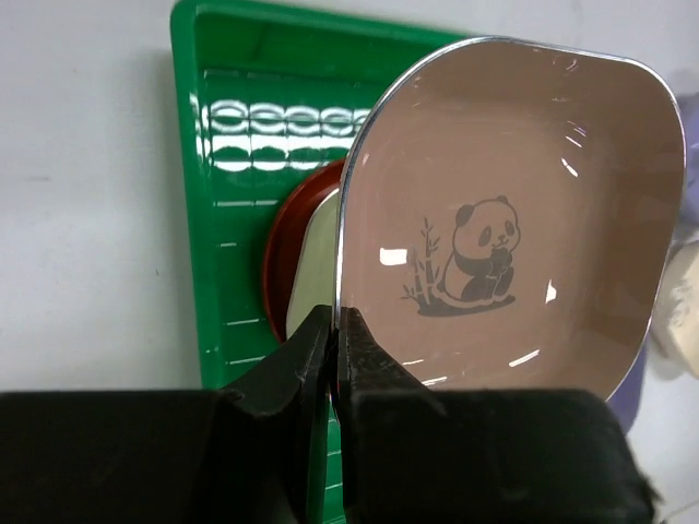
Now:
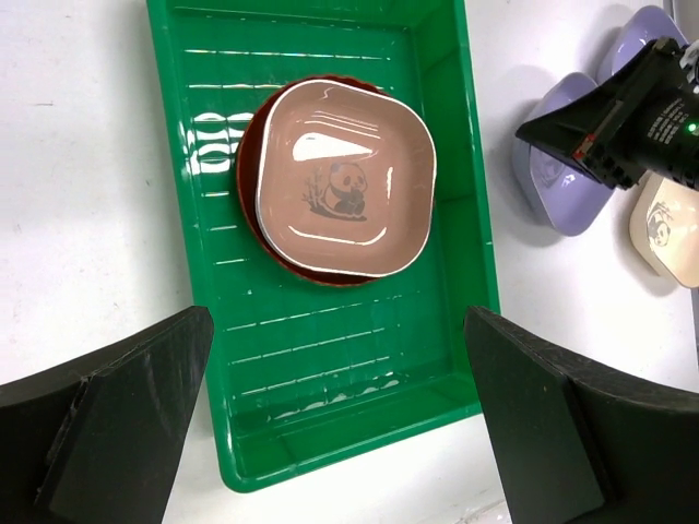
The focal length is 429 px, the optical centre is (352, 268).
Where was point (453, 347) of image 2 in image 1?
hidden
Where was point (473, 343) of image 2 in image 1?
on the gripper
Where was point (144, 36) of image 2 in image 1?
[165, 93]
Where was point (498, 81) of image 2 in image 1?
hidden
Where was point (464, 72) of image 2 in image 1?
hidden
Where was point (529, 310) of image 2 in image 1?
hidden
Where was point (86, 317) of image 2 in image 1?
hidden
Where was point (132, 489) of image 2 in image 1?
on the gripper
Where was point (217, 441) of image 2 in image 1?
out of view
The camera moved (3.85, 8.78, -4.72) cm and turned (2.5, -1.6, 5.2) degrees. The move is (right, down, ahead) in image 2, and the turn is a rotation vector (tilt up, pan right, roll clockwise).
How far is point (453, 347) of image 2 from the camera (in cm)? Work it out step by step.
In image 1: hidden, so can't triangulate
Depth by eye ≈ 41.4 cm
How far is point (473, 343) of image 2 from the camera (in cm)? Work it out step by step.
In image 1: it moves with the camera, so can't triangulate
Depth by eye ≈ 14.2 cm
